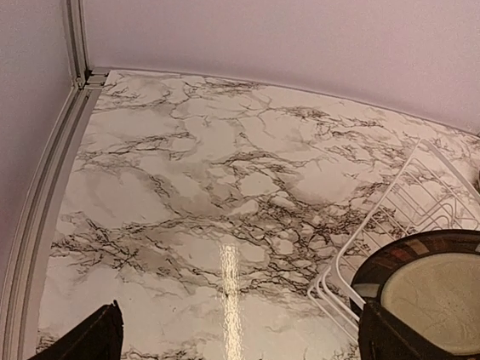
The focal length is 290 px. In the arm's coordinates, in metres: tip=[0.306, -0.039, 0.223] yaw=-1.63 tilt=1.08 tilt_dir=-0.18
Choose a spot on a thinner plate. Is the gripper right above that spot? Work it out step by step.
Thinner plate: pixel (438, 279)
Spot straight below the gripper: (195, 345)
Offset right in the image ≈ 0.199 m
Offset up in the image ≈ 0.031 m
Image right, in the arm's axes = (cos(yaw), sin(yaw)) = (cos(-1.63), sin(-1.63)) = (-0.059, -0.998)
Image up, in the arm's axes = (-sin(yaw), cos(yaw)) = (0.998, -0.059)
Move = offset right × image right + offset up × image up = 0.199 × (-0.059, -0.998) + 0.031 × (0.998, -0.059) = (0.019, -0.200) m
Goal = tip + move = (0.306, -0.039) + (0.019, -0.200) = (0.325, -0.239) m
Length of the move = √(0.019² + (-0.200)²) = 0.201 m
Lined up (within 0.02 m)? 0.201 ≥ 0.02, so no
